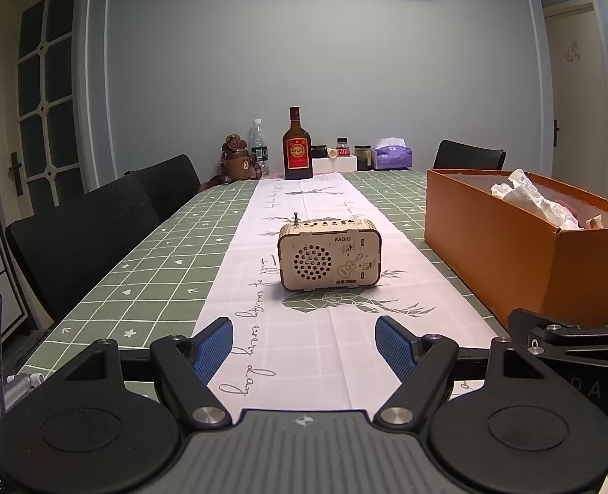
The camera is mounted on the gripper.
the spot at <426, 378> → the spot at <267, 110> length (inches):
49.0
point-to-point distance the spot at <122, 167>–the spot at <538, 339> (inches):
57.7
the spot at <538, 339> vs the spot at <122, 167> farther:
spot at <122, 167>
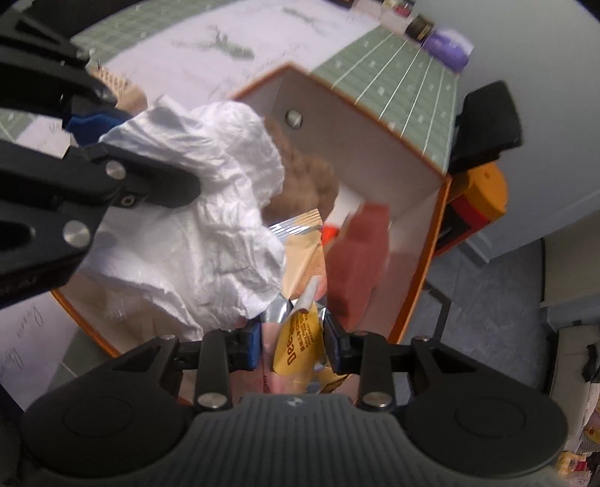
the spot at <372, 309> → the spot at <521, 224> length (inches):
53.2
point-to-point distance the spot at <518, 334>–the spot at <444, 328> (inches):
32.3
the spot at <222, 362> vs the spot at <92, 349> farther:
spot at <92, 349>
